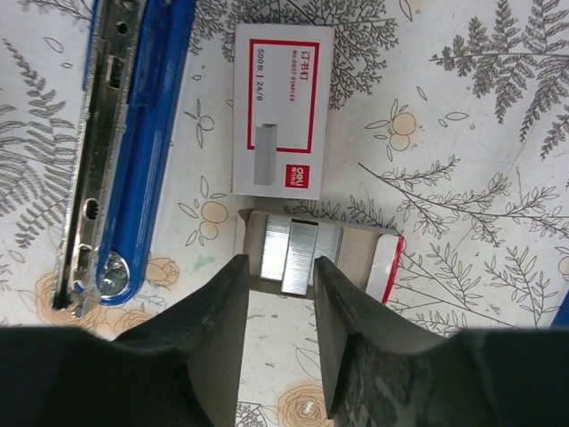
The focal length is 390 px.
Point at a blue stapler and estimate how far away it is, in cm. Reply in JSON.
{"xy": [139, 39], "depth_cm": 13.6}
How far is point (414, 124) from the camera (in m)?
0.165
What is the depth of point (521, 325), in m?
0.192
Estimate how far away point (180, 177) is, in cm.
18.0
